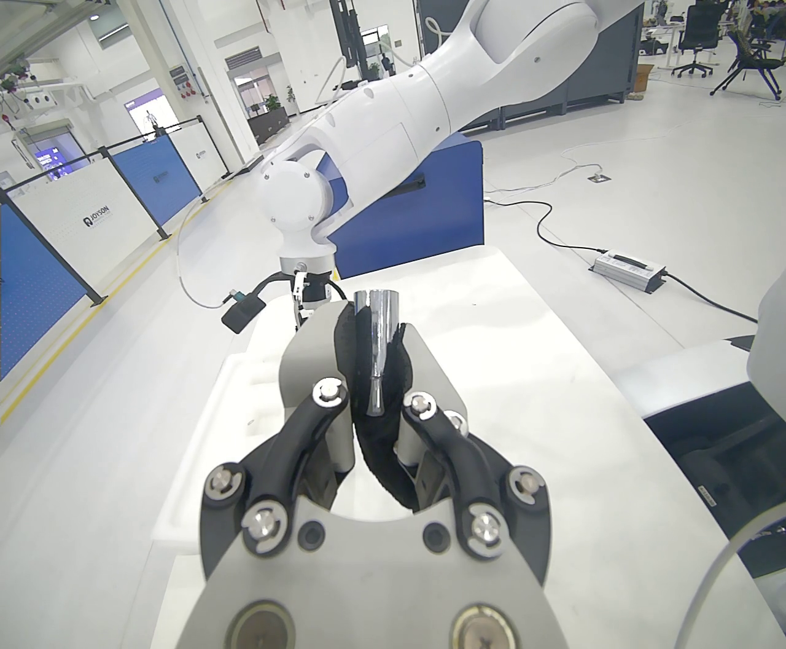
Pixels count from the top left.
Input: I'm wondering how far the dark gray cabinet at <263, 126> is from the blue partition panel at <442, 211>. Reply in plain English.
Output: About 742.5 centimeters.
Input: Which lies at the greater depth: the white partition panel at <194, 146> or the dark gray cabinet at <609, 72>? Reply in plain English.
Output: The white partition panel is more distant.
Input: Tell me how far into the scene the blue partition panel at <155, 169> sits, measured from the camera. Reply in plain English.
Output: Estimated at 383.8 centimeters.
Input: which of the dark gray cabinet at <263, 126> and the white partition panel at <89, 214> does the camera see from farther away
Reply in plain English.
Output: The dark gray cabinet, it's more distant.
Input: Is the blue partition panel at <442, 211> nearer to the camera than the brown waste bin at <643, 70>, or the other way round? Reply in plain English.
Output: The blue partition panel is closer to the camera.
